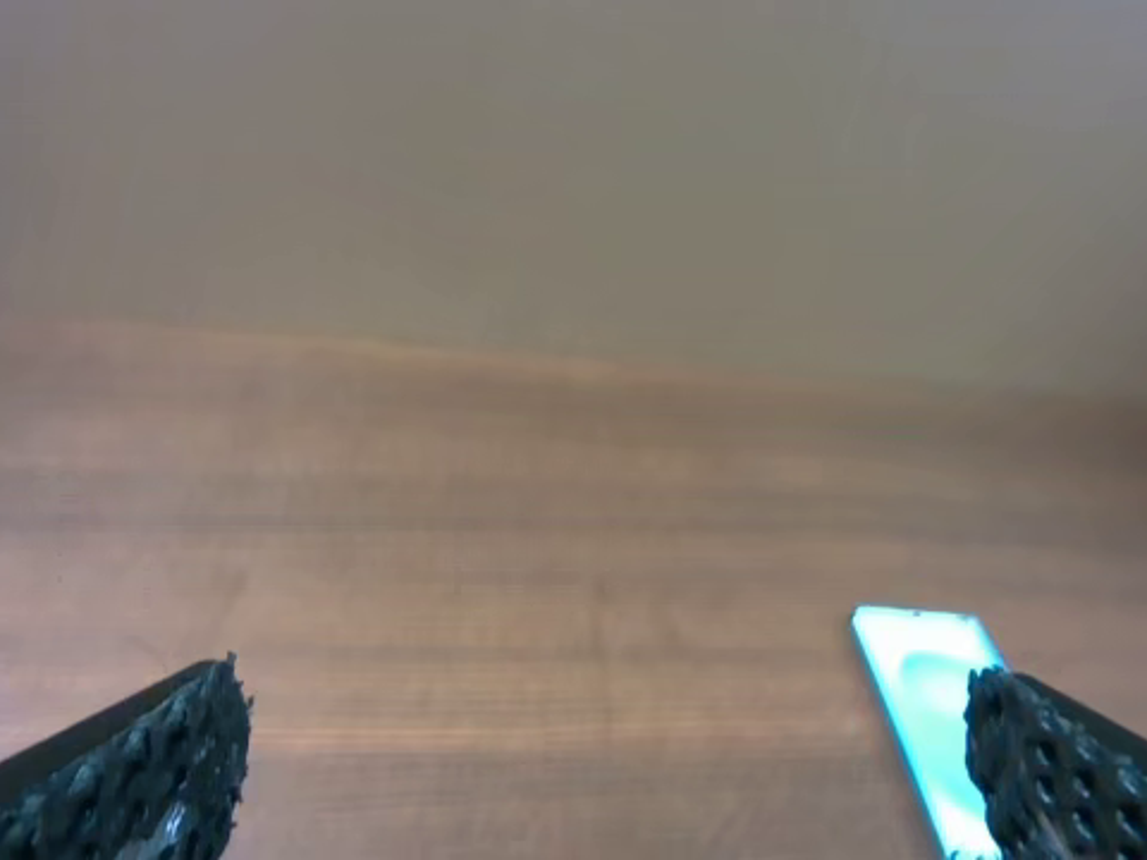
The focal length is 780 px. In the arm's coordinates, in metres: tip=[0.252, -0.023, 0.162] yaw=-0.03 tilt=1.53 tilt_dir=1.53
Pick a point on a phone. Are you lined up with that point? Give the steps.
Phone: at (925, 646)
Where the gripper would land if it went straight down: below the image
Gap right in the image ~ 0.179 m
Gap up in the image ~ 0.217 m
Image right, in the arm's axes = (cos(yaw), sin(yaw)) = (cos(-0.03), sin(-0.03)) = (1.000, -0.030)
Image up, in the arm's axes = (-sin(yaw), cos(yaw)) = (0.030, 1.000)
Move = gap right * image right + gap up * image up = 0.179 * (1.000, -0.030) + 0.217 * (0.030, 1.000) = (0.186, 0.212) m
New position = tip + move = (0.252, -0.023) + (0.186, 0.212) = (0.438, 0.189) m
Distance to move = sqrt(0.186**2 + 0.212**2) = 0.282 m
Lined up (within 0.02 m)? 0.282 >= 0.02, so no
